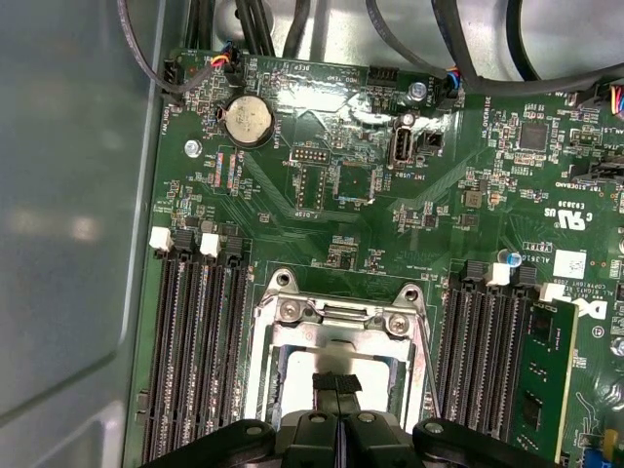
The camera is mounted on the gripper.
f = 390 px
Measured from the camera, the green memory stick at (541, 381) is 0.146 metres away.
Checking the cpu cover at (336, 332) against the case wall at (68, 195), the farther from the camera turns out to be the cpu cover.
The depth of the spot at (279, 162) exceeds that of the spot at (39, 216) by 0.060 metres.
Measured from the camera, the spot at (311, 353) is 0.162 metres away.
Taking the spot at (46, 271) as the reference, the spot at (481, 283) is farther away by 0.045 metres.
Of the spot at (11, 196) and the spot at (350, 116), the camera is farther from the spot at (350, 116).
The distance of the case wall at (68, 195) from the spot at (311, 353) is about 0.107 metres.
